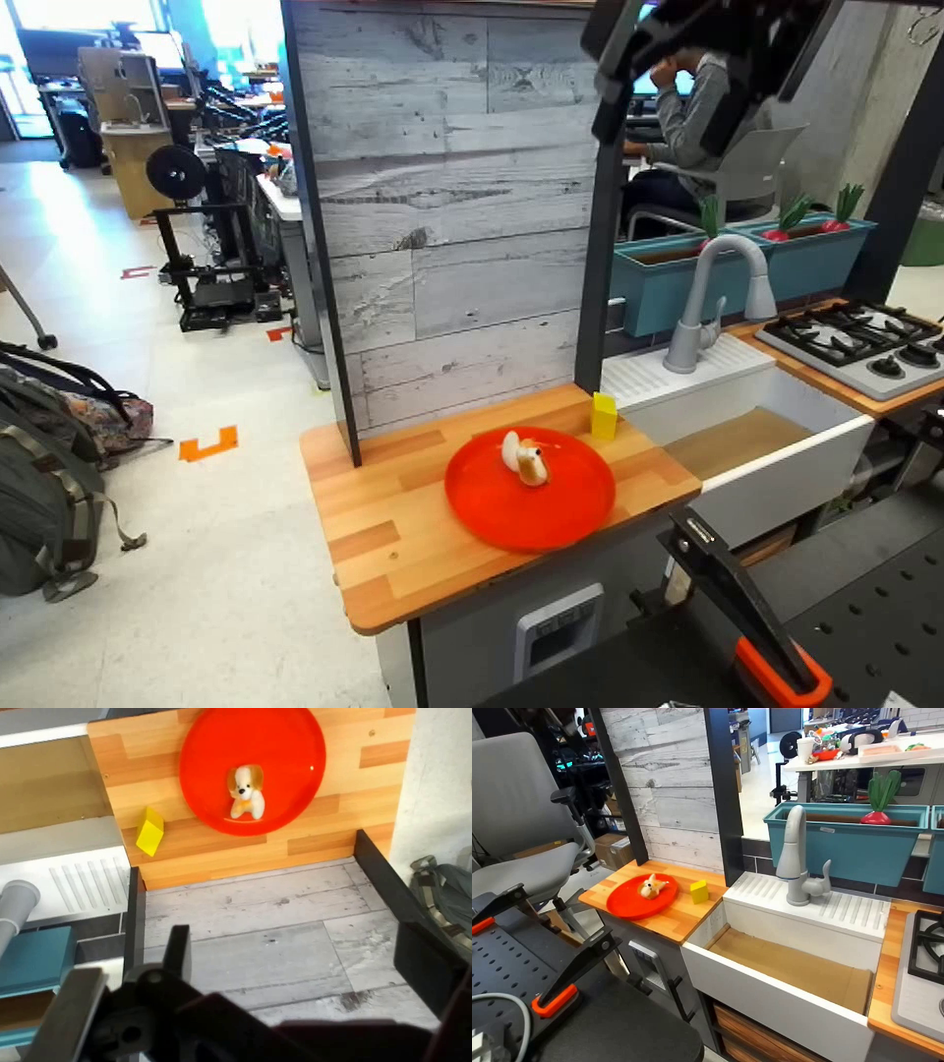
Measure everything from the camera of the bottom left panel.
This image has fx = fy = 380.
- What's nearer the camera in this picture, the grey plank panel located at (272, 951) or the counter located at (205, 850)?
= grey plank panel
- Determine whether the yellow block located at (150, 832) is wider than 1 centimetre. Answer yes or no.
= Yes
- I'd like the real length of the yellow block located at (150, 832), please. (in centimetres) Number only.
= 5.6
- Work out how far the yellow block located at (150, 832) is from the animal plush toy located at (248, 793). (in centimetres) Number only.
= 13.4
